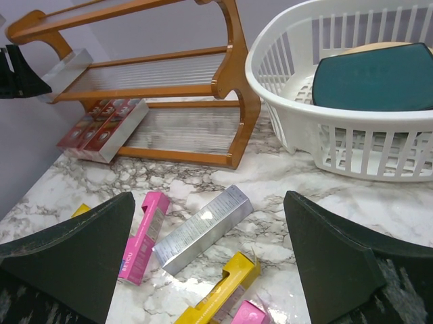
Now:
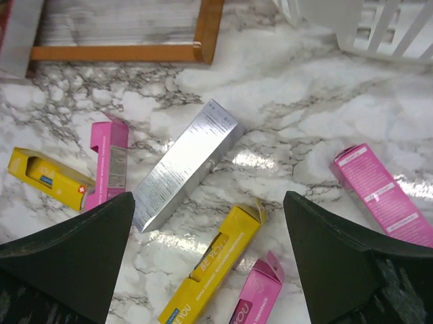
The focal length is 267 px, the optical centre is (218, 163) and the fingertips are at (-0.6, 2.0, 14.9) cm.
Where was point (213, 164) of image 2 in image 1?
[226, 230]
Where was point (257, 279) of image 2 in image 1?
[246, 309]
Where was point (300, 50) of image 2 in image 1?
[293, 167]
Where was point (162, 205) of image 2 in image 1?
[184, 248]
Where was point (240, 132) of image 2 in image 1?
[249, 210]
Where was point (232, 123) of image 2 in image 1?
[244, 198]
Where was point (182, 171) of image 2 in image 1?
[204, 225]
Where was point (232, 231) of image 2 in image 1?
[233, 269]
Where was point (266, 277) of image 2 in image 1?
[254, 307]
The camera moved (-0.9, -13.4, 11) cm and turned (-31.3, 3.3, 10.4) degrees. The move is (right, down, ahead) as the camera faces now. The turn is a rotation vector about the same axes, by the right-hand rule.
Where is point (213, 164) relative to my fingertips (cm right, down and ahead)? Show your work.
Same point in image 1: (226, 230)
Lens distortion: small
Corrected for the turn = (226, 230) rotated by (31.3, -3.3, -10.4) degrees = (209, 80)
Parallax in y = 80 - 164 = -84 px
Pixels from centre = 80 - 163 = -83 px
Depth = (focal length * move down - pixels from centre * move ahead) / parallax = (267 * (-13.4) - (-83) * 11) / (-84) = (-3577.8 - (-913)) / (-84) = -2664.8 / (-84) = 31.7 cm
Right of the camera = (x - centre x) * depth / focal length = (213 - 218) * 31.7 / 267 = -0.6 cm
Down from the camera = (y - centre y) * depth / focal length = (164 - 163) * 31.7 / 267 = 0.1 cm
From the fingertips = (right, down, depth) - fingertips = (-0.6, 0.1, 31.7) - (-0.6, 2.0, 14.9) = (0.0, -1.9, 16.8) cm
Between the fingers? no
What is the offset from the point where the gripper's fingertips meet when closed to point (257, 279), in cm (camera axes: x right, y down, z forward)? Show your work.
Same point in image 1: (246, 309)
Lens distortion: small
Corrected for the turn = (246, 309) rotated by (31.3, -3.3, -10.4) degrees = (238, 146)
Parallax in y = 146 - 279 = -133 px
Pixels from centre = 146 - 163 = -17 px
Depth = (focal length * move down - pixels from centre * move ahead) / parallax = (267 * (-13.4) - (-17) * 11) / (-133) = (-3577.8 - (-187)) / (-133) = -3390.8 / (-133) = 25.5 cm
Right of the camera = (x - centre x) * depth / focal length = (257 - 218) * 25.5 / 267 = 3.7 cm
Down from the camera = (y - centre y) * depth / focal length = (279 - 163) * 25.5 / 267 = 11.1 cm
From the fingertips = (right, down, depth) - fingertips = (3.7, 11.1, 25.5) - (-0.6, 2.0, 14.9) = (4.3, 9.1, 10.6) cm
Between the fingers? no
